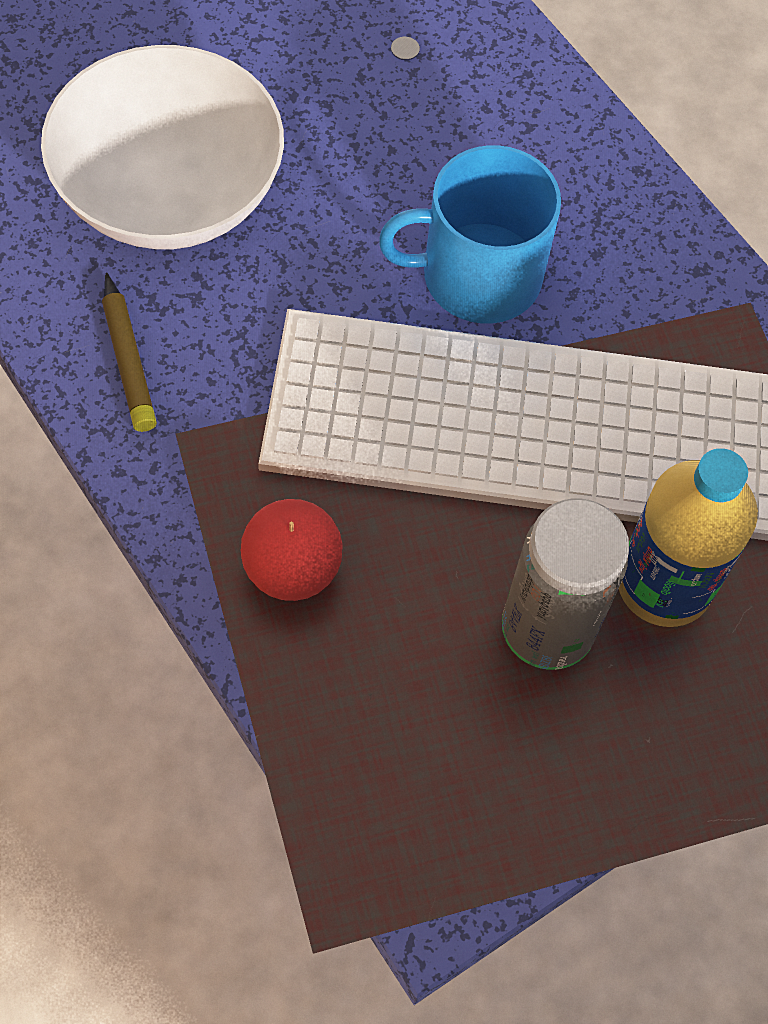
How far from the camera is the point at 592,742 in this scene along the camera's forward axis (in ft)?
3.489

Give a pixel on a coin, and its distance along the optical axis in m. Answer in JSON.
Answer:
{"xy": [405, 48], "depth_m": 1.309}

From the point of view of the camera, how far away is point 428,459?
1.130 m

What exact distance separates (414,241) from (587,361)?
169mm

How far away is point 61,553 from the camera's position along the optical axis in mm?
1769

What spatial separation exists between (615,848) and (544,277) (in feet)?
1.436

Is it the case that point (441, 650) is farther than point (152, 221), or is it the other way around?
point (152, 221)

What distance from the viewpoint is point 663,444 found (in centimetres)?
114.4

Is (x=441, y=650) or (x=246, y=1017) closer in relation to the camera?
(x=441, y=650)

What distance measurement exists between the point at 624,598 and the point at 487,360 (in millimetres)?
202

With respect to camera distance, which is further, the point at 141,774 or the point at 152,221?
the point at 141,774

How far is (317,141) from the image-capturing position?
1267 mm

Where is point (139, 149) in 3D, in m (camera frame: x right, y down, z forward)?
(-0.190, -0.281, 1.248)

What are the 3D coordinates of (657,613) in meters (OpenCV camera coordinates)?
(0.185, 0.069, 1.085)

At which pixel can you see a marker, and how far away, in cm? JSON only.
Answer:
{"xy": [128, 358], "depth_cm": 115.4}

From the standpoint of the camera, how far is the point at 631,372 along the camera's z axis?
1.172 m

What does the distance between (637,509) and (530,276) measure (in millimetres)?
187

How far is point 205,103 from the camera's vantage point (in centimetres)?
124.4

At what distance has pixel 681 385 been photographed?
116.9cm
